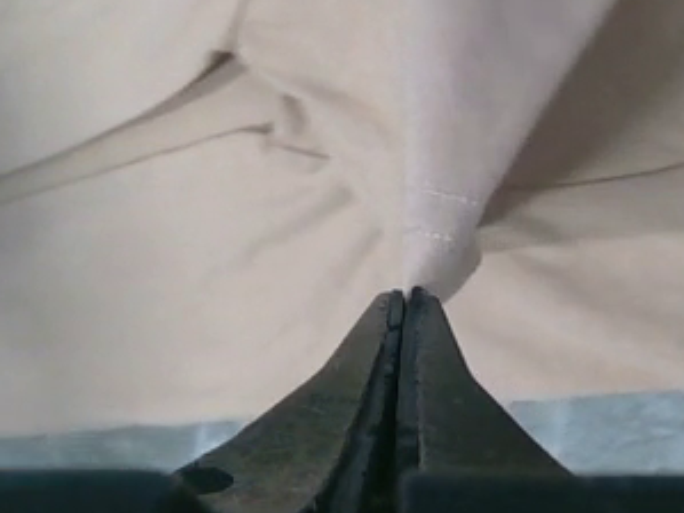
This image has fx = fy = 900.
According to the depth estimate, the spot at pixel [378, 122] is 31.0 cm from the camera.
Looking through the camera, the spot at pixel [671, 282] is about 27.3 cm away.
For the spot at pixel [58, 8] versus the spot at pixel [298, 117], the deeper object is the spot at pixel [58, 8].
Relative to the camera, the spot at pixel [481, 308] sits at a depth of 31.6 cm.
